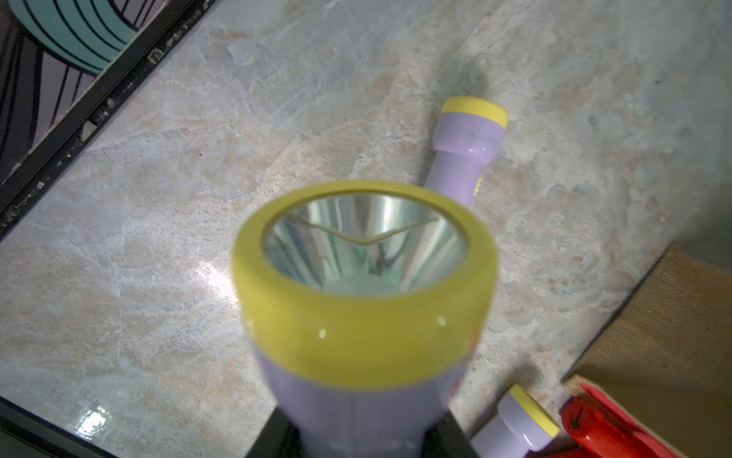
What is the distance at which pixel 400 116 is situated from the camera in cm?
19.7

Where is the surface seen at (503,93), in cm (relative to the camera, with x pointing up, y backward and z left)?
(10.6, -20.8, -11.5)

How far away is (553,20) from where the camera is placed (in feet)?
0.668

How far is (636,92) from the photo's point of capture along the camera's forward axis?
22.9cm

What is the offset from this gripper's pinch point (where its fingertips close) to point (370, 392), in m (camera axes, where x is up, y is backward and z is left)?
(0.020, 0.042, -0.002)

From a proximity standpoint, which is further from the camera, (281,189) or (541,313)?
(541,313)

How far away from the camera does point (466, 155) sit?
172 millimetres

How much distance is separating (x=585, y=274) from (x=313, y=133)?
29.2 cm

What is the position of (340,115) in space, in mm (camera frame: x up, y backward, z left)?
(81, -190, 15)

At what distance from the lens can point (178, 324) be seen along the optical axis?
197 mm

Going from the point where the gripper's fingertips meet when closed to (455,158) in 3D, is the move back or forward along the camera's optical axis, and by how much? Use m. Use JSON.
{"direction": "forward", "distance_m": 0.081}

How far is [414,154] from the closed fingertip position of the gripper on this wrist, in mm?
161

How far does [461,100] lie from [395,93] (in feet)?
0.165

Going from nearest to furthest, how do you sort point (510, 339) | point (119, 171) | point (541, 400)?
1. point (119, 171)
2. point (510, 339)
3. point (541, 400)

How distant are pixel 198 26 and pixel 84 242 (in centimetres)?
15.8

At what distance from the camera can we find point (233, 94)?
17.7 centimetres

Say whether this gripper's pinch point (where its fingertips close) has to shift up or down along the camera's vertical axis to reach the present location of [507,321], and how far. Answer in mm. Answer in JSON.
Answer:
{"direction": "down", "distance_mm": 30}

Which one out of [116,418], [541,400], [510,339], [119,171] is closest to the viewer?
[119,171]

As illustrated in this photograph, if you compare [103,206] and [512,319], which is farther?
[512,319]

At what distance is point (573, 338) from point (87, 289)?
43.8 centimetres

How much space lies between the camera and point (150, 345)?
0.643 ft

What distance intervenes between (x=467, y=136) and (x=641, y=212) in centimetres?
23.1

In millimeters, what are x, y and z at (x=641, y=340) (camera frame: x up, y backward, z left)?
(-98, -252, -278)

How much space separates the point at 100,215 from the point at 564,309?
406mm

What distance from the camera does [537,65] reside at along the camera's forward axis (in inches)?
8.20

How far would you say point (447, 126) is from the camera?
175mm

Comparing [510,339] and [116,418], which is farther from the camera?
[510,339]
